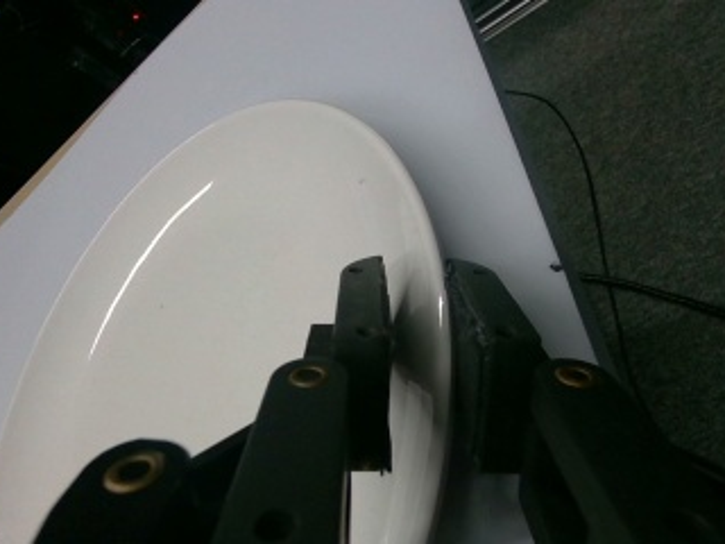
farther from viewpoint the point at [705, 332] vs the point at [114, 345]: The point at [705, 332]
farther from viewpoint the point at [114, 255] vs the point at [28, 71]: The point at [28, 71]
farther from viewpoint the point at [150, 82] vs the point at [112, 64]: The point at [112, 64]
